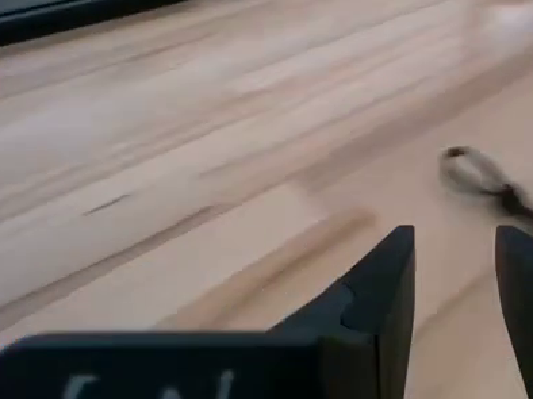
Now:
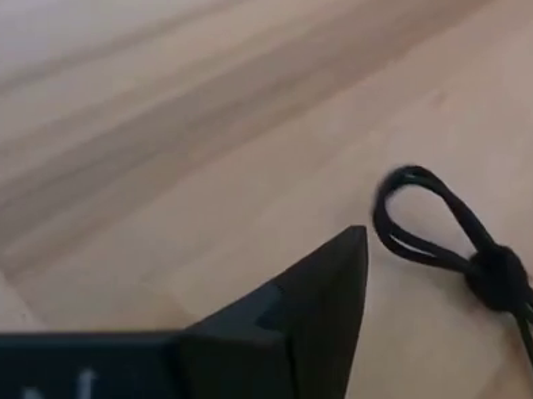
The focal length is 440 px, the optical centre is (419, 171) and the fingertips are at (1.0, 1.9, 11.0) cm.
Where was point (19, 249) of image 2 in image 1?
[315, 183]
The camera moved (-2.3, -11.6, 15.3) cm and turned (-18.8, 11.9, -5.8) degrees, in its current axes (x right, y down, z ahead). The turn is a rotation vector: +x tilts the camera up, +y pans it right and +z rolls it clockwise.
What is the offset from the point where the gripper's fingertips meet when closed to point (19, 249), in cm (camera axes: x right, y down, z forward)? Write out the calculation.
Match in image 1: (315, 183)
Lens distortion: small
Without the rotation = (315, 183) rotated by (18.8, -11.9, 5.8) degrees = (210, 12)
Parallax in y = 12 − 249 = -237 px
Pixels from centre = 12 − 171 = -159 px
Depth = (focal length × move down − pixels from centre × move ahead) ÷ parallax = (440 × (-11.6) − (-159) × 15.3) ÷ (-237) = (-5104 − (-2432.7)) ÷ (-237) = -2671.3 ÷ (-237) = 11.3 cm
Right of the camera = (x − centre x) × depth ÷ focal length = (19 − 419) × 11.3 ÷ 440 = -10.3 cm
Down from the camera = (y − centre y) × depth ÷ focal length = (249 − 171) × 11.3 ÷ 440 = 2.0 cm
Offset = (right, down, depth) − fingertips = (-10.3, 2.0, 11.3) − (1.0, 1.9, 11.0) = (-11.3, 0.1, 0.3) cm
Between the fingers? no
